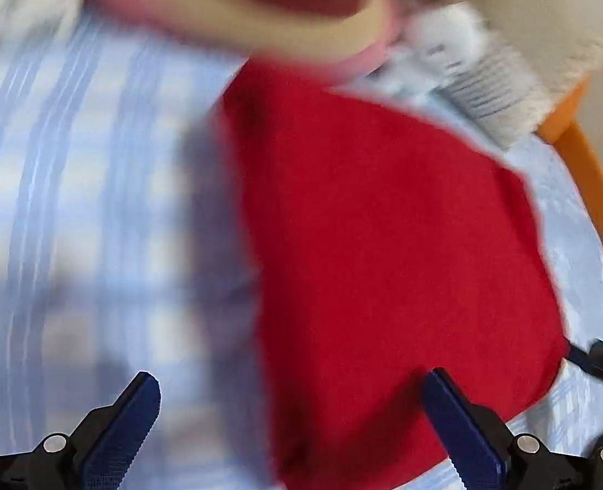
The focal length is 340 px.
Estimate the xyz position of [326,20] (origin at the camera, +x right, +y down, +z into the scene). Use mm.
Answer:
(25, -207, 260)

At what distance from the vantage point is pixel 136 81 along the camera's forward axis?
0.208m

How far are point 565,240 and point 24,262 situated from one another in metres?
0.810

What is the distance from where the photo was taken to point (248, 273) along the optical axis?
19.1 centimetres

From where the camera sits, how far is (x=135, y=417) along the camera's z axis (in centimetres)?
8.3

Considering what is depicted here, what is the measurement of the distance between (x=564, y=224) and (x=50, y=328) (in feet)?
2.784

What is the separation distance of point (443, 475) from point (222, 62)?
1.221 ft

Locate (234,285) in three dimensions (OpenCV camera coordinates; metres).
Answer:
(-0.037, 0.022, 0.184)

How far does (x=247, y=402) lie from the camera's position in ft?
0.517

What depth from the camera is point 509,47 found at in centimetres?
36.4

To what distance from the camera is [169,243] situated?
17.6 cm

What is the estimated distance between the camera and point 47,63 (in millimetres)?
172

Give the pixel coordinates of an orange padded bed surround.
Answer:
[598, 187]

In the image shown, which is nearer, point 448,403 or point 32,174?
point 448,403

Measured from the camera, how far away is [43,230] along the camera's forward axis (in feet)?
0.462

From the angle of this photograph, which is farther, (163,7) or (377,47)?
(377,47)

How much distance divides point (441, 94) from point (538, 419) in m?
0.487
